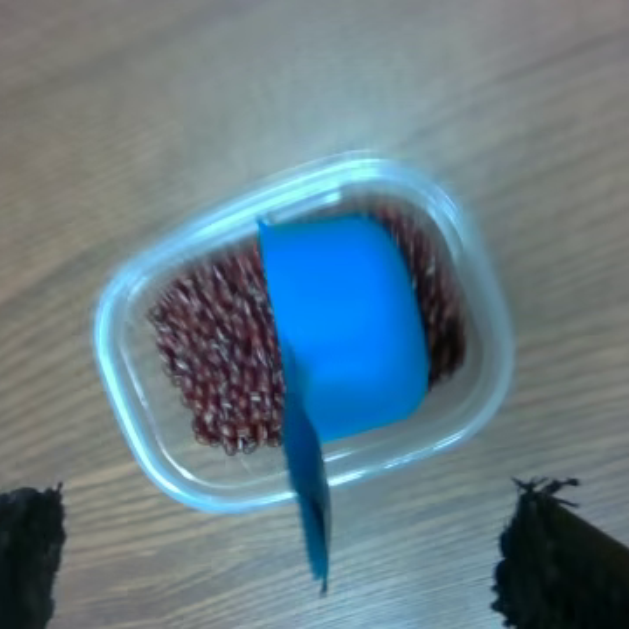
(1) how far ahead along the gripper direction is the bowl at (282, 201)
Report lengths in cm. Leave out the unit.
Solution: 15
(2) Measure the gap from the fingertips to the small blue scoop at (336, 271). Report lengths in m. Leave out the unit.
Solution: 0.12
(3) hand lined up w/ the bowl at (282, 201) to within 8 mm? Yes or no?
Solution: no
